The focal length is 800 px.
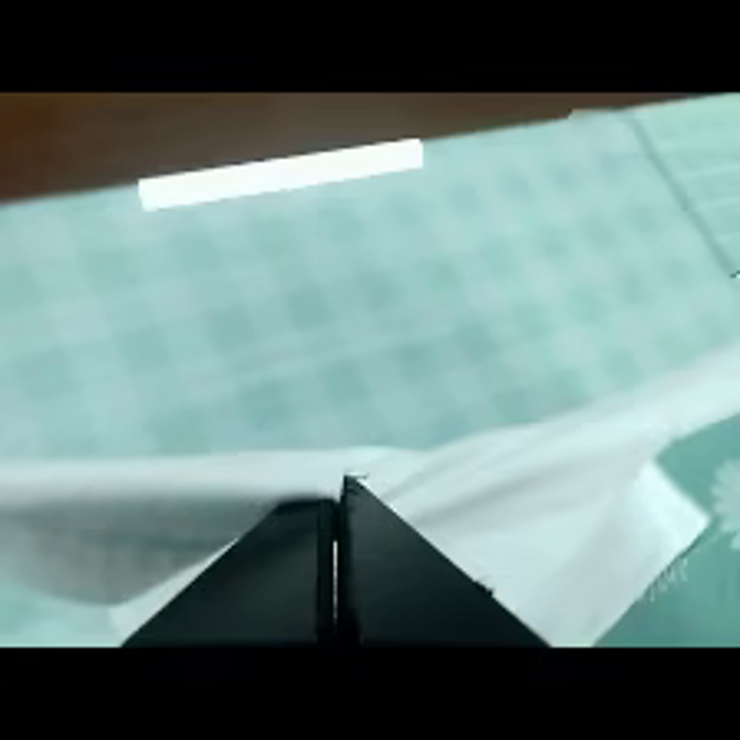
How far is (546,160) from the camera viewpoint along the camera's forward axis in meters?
0.900

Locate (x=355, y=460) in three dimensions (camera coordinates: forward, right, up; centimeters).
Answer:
(66.4, 0.9, -6.5)

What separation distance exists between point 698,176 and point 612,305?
0.896 feet

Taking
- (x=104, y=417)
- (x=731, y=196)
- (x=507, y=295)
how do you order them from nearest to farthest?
(x=104, y=417)
(x=507, y=295)
(x=731, y=196)

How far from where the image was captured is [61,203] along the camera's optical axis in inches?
26.06

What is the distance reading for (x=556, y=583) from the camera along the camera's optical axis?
68.1cm

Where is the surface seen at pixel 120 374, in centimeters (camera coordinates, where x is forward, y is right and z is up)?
(61.8, -17.4, 0.6)

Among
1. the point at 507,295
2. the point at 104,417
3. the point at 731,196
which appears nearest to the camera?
the point at 104,417

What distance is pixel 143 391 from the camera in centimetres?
61.9

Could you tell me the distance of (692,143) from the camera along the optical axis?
101.2cm

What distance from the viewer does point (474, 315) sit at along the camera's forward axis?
77.3cm

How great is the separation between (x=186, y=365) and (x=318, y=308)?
136 mm

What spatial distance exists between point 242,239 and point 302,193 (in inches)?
3.35

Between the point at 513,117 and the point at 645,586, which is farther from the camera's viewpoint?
the point at 513,117

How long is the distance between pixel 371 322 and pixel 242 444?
0.583ft

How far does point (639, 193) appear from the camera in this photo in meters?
0.937

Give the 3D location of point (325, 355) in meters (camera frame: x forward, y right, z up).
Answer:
(0.695, -0.017, 0.024)

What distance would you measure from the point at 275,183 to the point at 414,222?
0.473ft

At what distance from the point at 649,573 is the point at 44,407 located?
1.776 feet

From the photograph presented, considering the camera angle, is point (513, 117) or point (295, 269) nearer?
point (295, 269)

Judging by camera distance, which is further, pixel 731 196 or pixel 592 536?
pixel 731 196

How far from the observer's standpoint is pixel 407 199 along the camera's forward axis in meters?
0.801

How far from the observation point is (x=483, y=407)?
734 millimetres
